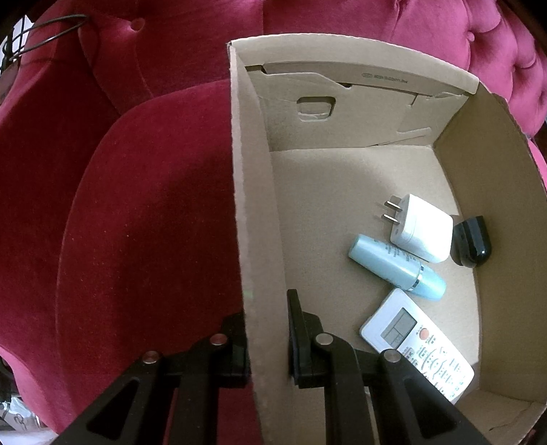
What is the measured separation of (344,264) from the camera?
165 millimetres

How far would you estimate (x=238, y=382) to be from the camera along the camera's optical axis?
0.200ft

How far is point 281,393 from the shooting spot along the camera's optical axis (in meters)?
0.060

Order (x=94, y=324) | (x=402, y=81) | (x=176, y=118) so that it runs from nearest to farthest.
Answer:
1. (x=402, y=81)
2. (x=94, y=324)
3. (x=176, y=118)

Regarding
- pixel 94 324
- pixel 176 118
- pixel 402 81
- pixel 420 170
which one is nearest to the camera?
pixel 402 81

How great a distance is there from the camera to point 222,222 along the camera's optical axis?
0.184 m

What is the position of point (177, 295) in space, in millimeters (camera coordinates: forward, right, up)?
(160, -78, -59)

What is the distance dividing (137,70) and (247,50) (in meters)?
0.279

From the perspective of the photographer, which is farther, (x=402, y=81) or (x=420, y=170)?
(x=420, y=170)

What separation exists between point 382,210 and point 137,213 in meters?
0.235

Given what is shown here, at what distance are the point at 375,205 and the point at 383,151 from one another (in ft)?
0.221

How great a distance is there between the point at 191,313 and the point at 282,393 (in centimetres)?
11.7

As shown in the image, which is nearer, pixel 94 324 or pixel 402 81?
pixel 402 81

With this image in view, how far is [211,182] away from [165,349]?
15.6cm

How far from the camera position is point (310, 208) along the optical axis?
0.602 feet

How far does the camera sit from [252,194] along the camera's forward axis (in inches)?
2.88

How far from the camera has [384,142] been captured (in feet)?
0.651

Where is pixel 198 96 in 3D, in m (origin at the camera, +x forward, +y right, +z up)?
(0.272, -0.107, 0.186)

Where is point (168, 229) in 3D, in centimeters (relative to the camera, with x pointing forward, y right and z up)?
(18.5, -9.5, -0.5)

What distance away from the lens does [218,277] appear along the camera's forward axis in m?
0.165

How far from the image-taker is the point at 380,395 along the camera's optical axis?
51 mm

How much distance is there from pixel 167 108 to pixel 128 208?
16.9 cm

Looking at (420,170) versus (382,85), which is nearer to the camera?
(382,85)
